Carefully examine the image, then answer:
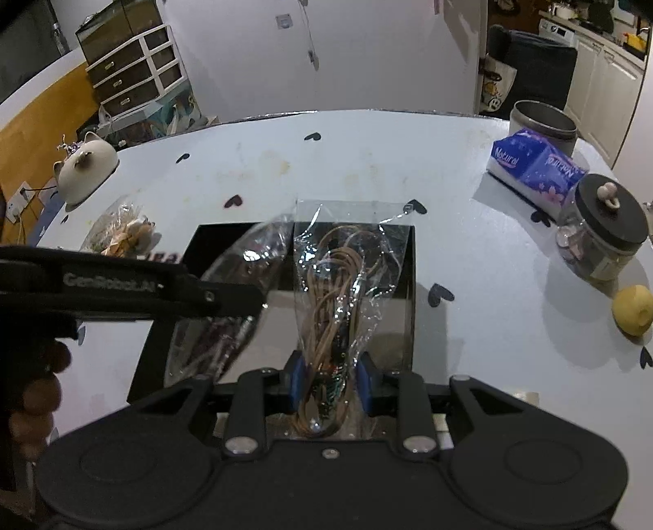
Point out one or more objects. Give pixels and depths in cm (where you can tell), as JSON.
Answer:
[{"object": "metal tin", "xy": [543, 122], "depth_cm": 33.9}, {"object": "black box", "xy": [408, 261]}, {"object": "blue tissue pack", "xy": [535, 167], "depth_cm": 28.6}, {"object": "glass jar", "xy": [604, 249]}, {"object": "white table", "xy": [367, 163], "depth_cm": 39.6}]

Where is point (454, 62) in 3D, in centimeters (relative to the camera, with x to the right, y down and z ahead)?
(42.9, -78.4, 80.0)

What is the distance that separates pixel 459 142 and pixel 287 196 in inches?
10.79

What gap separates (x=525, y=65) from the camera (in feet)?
2.414

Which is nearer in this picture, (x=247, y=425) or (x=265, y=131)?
(x=247, y=425)

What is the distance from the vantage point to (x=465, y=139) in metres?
0.406

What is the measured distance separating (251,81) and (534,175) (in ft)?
3.777

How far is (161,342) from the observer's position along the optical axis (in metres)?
0.217

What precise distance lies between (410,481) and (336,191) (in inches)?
14.22

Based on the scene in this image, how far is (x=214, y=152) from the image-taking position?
48.9 cm

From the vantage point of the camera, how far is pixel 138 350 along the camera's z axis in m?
0.288

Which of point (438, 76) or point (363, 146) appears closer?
point (363, 146)

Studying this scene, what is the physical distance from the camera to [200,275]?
0.278 metres

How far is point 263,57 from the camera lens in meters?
0.909

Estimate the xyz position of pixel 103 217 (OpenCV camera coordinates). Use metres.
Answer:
(-0.389, -0.111, 0.396)

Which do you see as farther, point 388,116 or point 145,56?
point 145,56

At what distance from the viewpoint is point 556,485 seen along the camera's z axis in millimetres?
35

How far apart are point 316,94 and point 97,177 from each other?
85.5 centimetres
